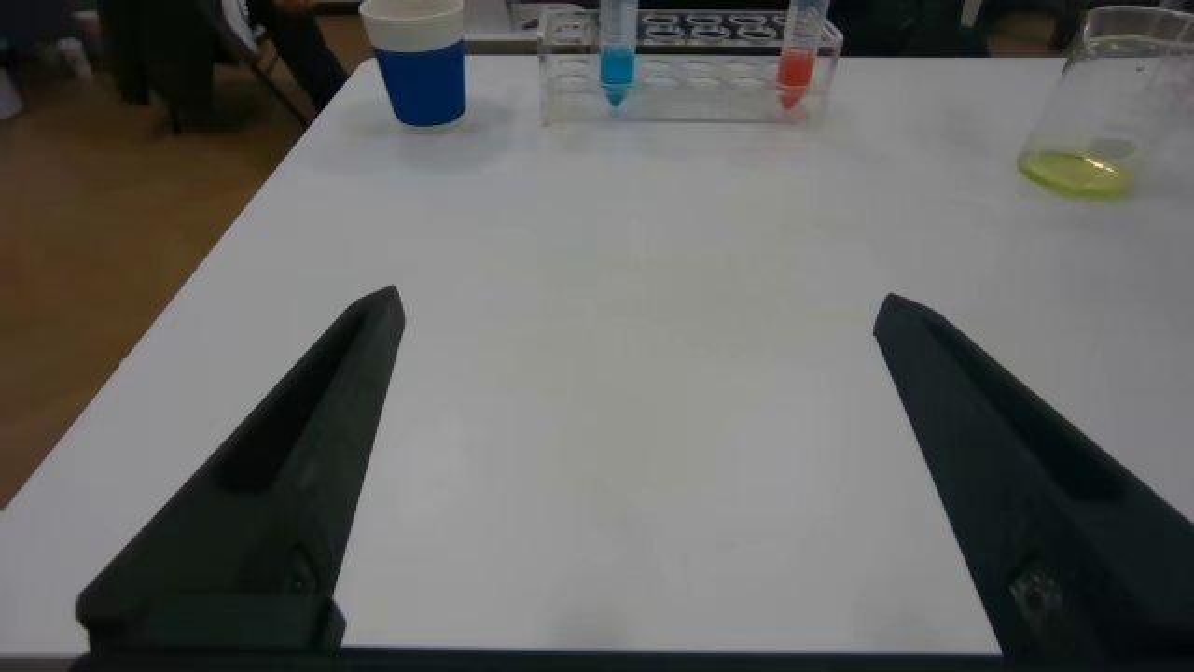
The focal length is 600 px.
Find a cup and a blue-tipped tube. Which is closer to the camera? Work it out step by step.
Cup: pixel (413, 27), depth ≈ 43.0 cm
Blue-tipped tube: pixel (616, 86), depth ≈ 48.9 cm
Compare the depths: 43.0 < 48.9
Closer to the camera: cup
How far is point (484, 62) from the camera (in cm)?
61.1
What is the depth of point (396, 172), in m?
0.45
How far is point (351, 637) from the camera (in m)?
0.21
